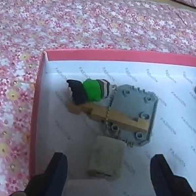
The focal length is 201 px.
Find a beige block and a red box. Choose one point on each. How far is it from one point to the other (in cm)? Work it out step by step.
Beige block: pixel (106, 158), depth ~ 14.8 cm
Red box: pixel (37, 112), depth ~ 16.6 cm
Difference in the image plane ~ 6.8 cm
Depth difference = 16.6 - 14.8 = 1.8 cm
Distance = sqrt(difference in the image plane**2 + depth difference**2) = sqrt(6.8**2 + 1.8**2) = 7.0 cm
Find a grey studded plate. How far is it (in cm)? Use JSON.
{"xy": [135, 112], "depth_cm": 19.9}
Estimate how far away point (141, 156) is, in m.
0.180
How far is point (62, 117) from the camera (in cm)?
18.8
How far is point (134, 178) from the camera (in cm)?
16.7
